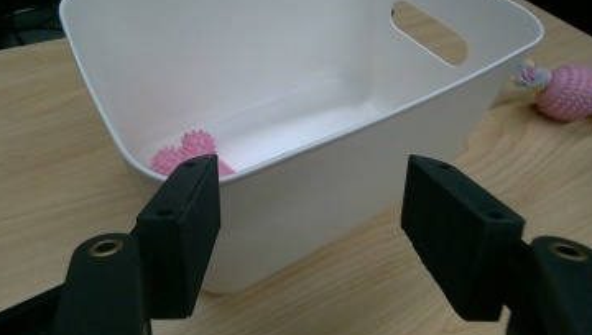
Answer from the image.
Seen from the camera, the spot at (247, 263) lies at a depth of 209 mm.
The estimated depth of the spot at (10, 96) from the camera is 345 mm.
Of the spot at (35, 188) and the spot at (357, 186), the one nearer the lens is the spot at (357, 186).
Looking at the spot at (545, 173) and the spot at (497, 294), what sits nearer the lens is the spot at (497, 294).
The camera sees the spot at (523, 40) at a depth of 238 mm.
